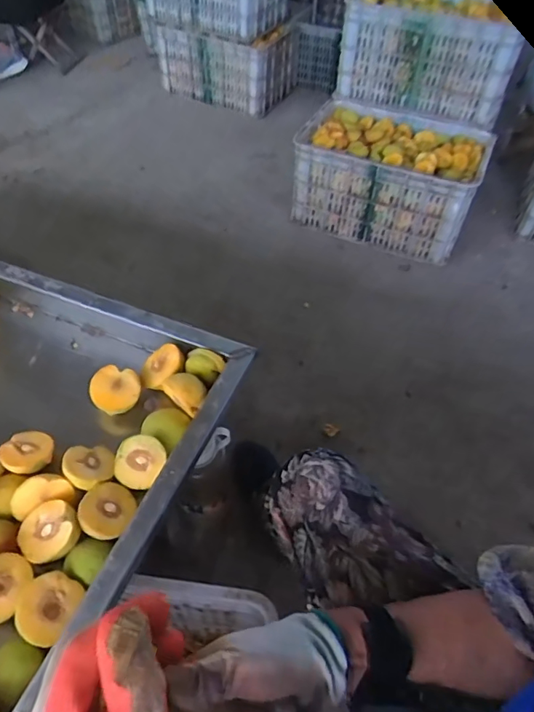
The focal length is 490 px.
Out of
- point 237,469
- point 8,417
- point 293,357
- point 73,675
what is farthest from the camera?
point 293,357

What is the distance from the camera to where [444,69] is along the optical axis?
131.7 centimetres

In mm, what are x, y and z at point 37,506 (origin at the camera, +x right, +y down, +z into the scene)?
(-247, 162, 523)

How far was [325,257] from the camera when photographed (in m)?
1.461

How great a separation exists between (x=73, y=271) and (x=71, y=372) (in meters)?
0.814

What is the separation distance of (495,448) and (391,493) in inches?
10.70

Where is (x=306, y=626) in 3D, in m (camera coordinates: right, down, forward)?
(0.029, 0.201, 0.361)

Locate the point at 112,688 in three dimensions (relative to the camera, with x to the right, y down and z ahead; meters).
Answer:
(-0.089, 0.192, 0.281)

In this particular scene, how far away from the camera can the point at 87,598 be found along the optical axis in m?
0.446

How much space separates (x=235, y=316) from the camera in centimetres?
127.8

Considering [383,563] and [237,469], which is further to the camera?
[237,469]

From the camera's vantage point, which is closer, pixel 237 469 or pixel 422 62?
pixel 237 469

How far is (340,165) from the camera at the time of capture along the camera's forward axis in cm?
132.3

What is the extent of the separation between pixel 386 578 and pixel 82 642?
0.898 ft

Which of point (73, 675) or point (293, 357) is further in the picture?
point (293, 357)

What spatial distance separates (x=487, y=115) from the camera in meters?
1.394

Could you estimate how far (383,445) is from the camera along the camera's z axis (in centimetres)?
106.5

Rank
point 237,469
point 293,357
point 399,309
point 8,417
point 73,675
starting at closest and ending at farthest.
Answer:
point 73,675 < point 8,417 < point 237,469 < point 293,357 < point 399,309

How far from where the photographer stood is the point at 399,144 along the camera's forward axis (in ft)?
4.487

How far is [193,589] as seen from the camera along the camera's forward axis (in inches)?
24.26

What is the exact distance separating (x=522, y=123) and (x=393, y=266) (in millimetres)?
881

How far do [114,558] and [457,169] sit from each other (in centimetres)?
130.4

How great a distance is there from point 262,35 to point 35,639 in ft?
7.912
